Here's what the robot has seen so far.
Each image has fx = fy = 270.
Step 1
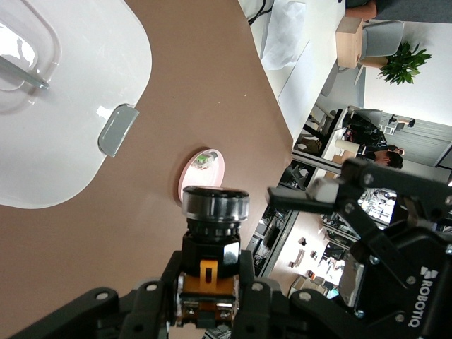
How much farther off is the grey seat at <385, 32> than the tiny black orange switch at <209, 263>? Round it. 2.02 metres
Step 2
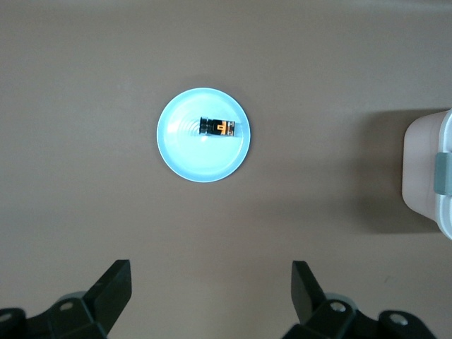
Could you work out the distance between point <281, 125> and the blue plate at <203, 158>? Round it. 0.17 metres
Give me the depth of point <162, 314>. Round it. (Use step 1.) 0.10 metres
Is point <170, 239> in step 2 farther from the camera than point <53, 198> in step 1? yep
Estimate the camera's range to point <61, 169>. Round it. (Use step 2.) 0.57 metres
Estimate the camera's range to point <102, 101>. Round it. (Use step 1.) 0.29 metres
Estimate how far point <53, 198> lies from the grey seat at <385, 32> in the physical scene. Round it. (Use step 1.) 2.60 metres
